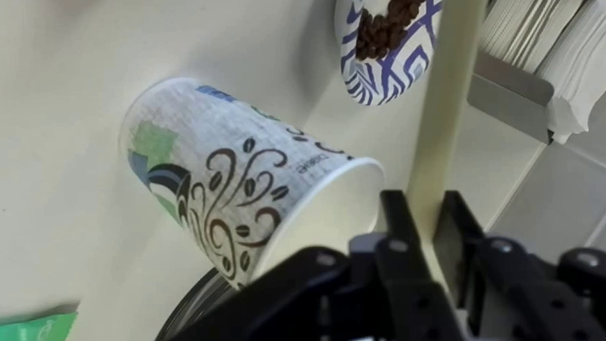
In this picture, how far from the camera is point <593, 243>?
Approximately 0.583 meters.
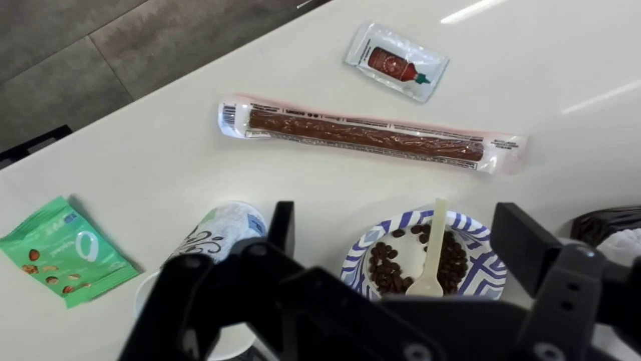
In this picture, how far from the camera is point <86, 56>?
Approximately 1.193 meters.
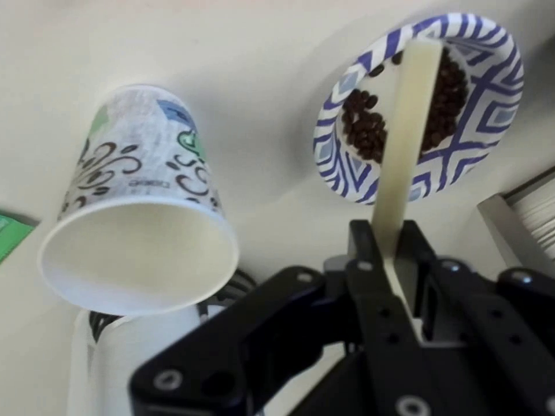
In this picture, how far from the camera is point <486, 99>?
Approximately 0.298 meters.
